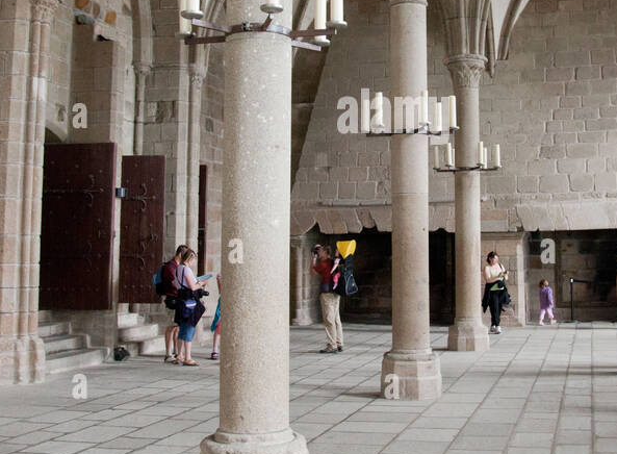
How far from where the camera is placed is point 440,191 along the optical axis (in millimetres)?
14096

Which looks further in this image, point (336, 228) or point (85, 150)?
point (336, 228)

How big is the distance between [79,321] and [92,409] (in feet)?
13.2

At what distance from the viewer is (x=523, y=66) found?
14433mm

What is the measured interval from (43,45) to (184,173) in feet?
12.2

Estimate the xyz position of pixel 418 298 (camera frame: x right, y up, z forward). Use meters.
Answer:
(0.99, -0.63, 7.34)

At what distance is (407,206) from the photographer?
7.36 meters

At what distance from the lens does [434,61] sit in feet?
48.6

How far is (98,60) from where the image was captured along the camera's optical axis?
11071mm

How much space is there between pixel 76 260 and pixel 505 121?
7.83 meters

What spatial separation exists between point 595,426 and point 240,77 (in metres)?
3.62

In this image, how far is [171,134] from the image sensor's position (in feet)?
38.8

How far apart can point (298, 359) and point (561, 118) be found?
22.8 ft

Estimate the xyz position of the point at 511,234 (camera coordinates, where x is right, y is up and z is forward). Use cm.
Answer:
(350, -13, 1392)

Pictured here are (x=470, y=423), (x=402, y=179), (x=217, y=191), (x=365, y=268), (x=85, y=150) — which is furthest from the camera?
(x=365, y=268)

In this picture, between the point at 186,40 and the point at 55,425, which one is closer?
the point at 186,40

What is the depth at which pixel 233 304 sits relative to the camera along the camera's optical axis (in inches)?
155

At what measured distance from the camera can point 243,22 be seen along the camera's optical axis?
3.94 metres

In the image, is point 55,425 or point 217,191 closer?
point 55,425

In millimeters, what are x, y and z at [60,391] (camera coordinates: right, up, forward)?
(-2207, -1460, 7837)

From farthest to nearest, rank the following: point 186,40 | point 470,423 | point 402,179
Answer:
point 402,179 > point 470,423 > point 186,40

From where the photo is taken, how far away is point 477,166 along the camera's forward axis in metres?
10.5

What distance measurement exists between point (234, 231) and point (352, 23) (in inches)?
479
